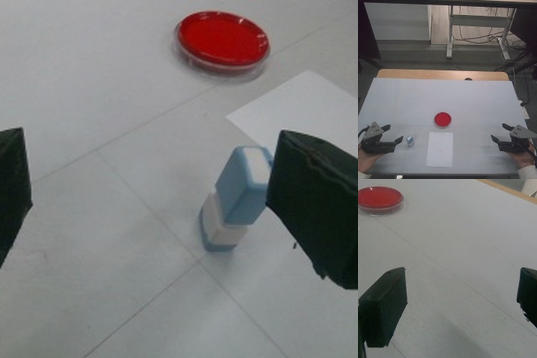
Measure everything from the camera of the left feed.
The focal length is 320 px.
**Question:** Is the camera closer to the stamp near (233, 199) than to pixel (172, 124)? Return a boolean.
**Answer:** true

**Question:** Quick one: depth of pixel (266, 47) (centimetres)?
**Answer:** 27.6 centimetres

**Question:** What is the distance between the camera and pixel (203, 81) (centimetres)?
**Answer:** 26.0 centimetres

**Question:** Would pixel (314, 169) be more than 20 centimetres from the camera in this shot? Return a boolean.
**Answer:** false

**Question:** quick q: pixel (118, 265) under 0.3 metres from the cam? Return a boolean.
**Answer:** true

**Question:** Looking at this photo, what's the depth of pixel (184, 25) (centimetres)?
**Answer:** 27.4 centimetres

